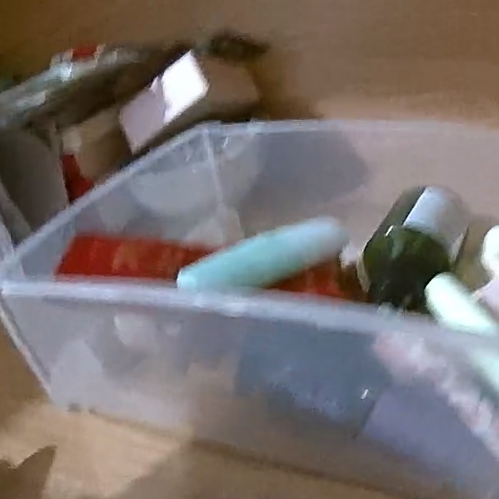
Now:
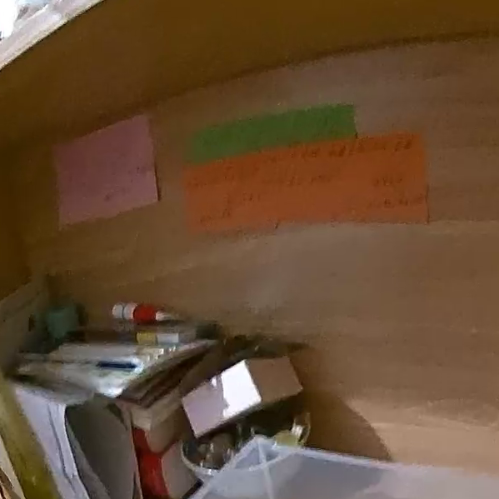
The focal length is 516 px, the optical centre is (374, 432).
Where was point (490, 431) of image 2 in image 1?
[485, 130]
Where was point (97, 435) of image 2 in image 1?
[22, 169]
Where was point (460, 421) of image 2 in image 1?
[449, 117]
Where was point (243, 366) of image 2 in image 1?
[188, 61]
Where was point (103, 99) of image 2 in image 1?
out of view
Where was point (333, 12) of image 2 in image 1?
out of view
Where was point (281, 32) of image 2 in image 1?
out of view
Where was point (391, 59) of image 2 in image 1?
out of view
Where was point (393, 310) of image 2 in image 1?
out of view
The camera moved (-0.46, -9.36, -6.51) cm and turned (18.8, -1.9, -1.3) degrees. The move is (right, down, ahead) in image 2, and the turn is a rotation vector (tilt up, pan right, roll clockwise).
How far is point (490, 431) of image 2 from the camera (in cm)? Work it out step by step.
In image 1: (485, 130)
Lens distortion: too large to triangulate
Depth by eye ~ 40.6 cm
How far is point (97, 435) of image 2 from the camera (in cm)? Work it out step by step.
In image 1: (22, 169)
Lens distortion: too large to triangulate
Depth by eye ~ 35.9 cm
